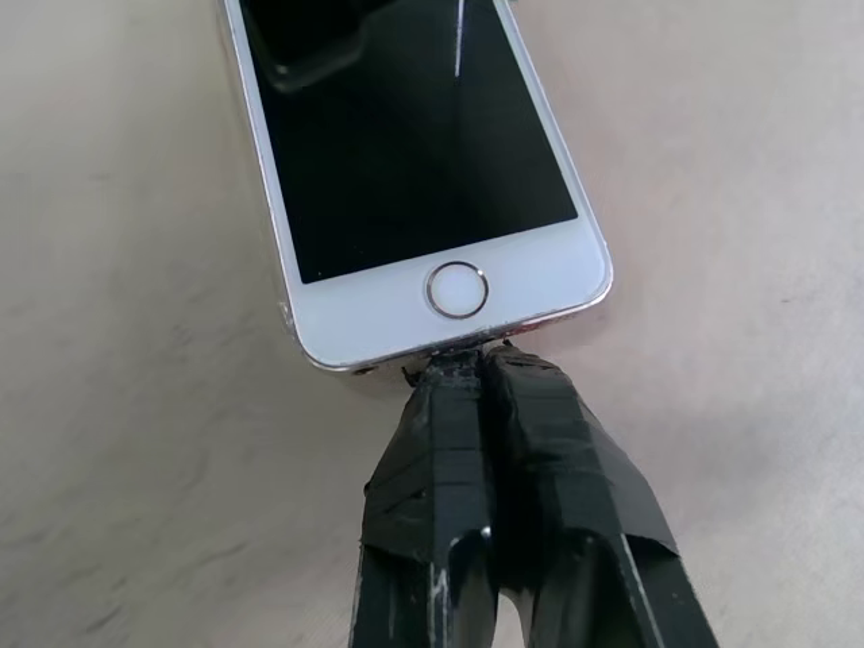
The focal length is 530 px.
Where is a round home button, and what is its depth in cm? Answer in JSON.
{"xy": [458, 288], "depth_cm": 9.5}
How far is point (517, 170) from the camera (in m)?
0.103
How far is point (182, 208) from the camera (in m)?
0.103
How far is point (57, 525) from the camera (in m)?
0.090
